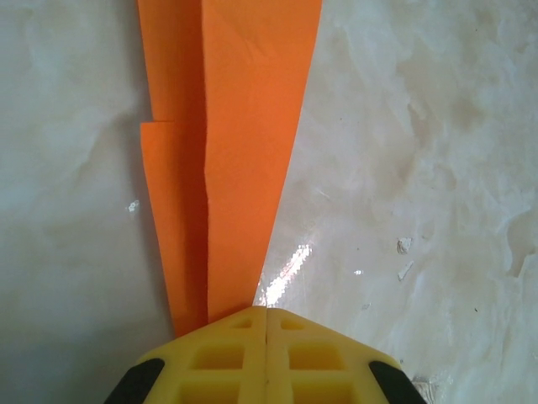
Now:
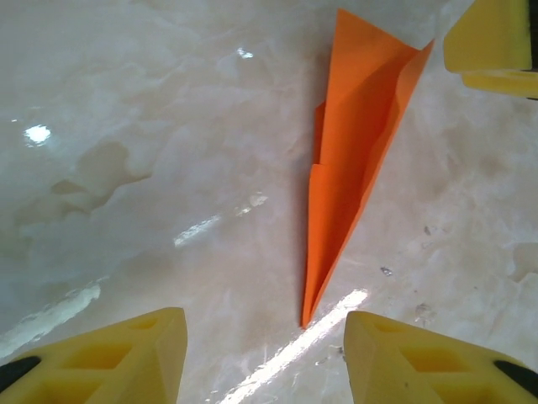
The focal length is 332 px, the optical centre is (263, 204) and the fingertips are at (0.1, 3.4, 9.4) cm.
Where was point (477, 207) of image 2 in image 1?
[458, 183]
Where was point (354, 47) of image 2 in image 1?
out of view
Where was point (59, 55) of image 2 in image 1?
out of view
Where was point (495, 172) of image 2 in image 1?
[470, 121]
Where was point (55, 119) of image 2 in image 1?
out of view
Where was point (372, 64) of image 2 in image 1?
out of view
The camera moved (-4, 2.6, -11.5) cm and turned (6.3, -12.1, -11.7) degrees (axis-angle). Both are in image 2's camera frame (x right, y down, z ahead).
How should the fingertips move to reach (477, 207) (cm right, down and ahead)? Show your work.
In image 1: (458, 183)
Lens distortion: small
Corrected for the turn = (458, 183) rotated by (-6.3, 12.1, 11.7) degrees = (565, 274)
Shift in x = 565 − 477 = 88 px
Pixels from centre = 565 − 263 = 302 px
Depth = (focal length × move right − pixels from centre × move ahead) / shift = (332 × (-4) − 302 × (-11.5)) / 88 = (-1328 − (-3473)) / 88 = 2145 / 88 = 24.4 cm
Right of the camera = (x − centre x) × depth / focal length = (477 − 263) × 24.4 / 332 = 15.7 cm
Down from the camera = (y − centre y) × depth / focal length = (207 − 204) × 24.4 / 332 = 0.2 cm
Offset = (right, down, depth) − fingertips = (15.7, 0.2, 24.4) − (0.1, 3.4, 9.4) = (15.6, -3.2, 15.0) cm
Between the fingers? no
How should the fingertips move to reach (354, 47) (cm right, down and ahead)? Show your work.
In image 1: out of view, so can't triangulate
Depth ≈ 21.8 cm
Right of the camera = (x − centre x) × depth / focal length = (354 − 263) × 21.8 / 332 = 6.0 cm
Down from the camera = (y − centre y) × depth / focal length = (47 − 204) × 21.8 / 332 = -10.3 cm
Offset = (right, down, depth) − fingertips = (6.0, -10.3, 21.8) − (0.1, 3.4, 9.4) = (5.9, -13.7, 12.4) cm
Between the fingers? no
